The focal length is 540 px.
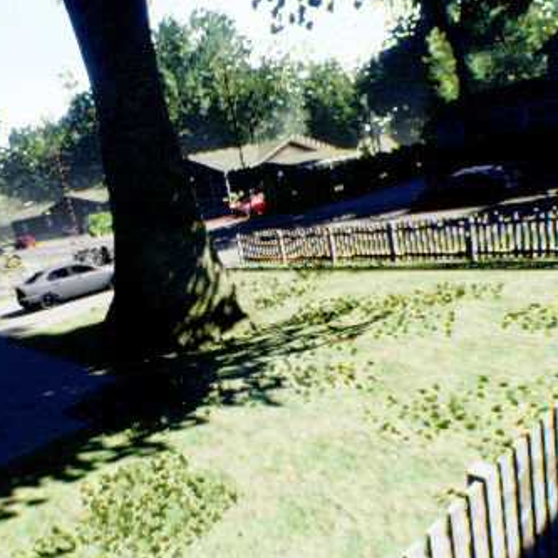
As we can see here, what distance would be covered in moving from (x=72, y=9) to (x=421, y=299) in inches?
404

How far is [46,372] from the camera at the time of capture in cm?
1262

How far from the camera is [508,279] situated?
13536 millimetres

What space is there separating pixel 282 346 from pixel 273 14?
9.45 m

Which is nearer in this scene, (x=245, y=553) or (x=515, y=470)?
(x=515, y=470)

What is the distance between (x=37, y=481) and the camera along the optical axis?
23.9ft

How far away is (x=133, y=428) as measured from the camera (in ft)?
27.7

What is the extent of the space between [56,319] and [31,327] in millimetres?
976

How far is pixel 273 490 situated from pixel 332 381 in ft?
10.2

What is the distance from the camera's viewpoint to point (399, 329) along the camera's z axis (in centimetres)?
1127

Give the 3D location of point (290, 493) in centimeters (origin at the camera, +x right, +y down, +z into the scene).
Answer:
(13, 252, 612)

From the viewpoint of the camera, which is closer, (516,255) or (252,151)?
(516,255)

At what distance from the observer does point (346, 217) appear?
33460 millimetres

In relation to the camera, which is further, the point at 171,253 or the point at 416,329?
the point at 171,253

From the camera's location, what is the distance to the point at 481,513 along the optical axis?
344 cm

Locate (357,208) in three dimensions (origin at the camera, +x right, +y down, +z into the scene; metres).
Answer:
(5.06, -4.52, 36.91)

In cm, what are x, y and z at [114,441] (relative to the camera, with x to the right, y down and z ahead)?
(-265, 262, 821)

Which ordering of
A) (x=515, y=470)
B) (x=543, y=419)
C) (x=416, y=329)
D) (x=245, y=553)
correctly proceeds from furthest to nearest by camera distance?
(x=416, y=329) → (x=245, y=553) → (x=543, y=419) → (x=515, y=470)

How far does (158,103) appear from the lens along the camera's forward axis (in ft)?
40.0

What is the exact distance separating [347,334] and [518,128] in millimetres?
44633

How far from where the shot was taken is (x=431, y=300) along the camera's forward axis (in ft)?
41.5

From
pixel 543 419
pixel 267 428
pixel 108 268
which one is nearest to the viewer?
pixel 543 419

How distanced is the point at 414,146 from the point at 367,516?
5587 centimetres
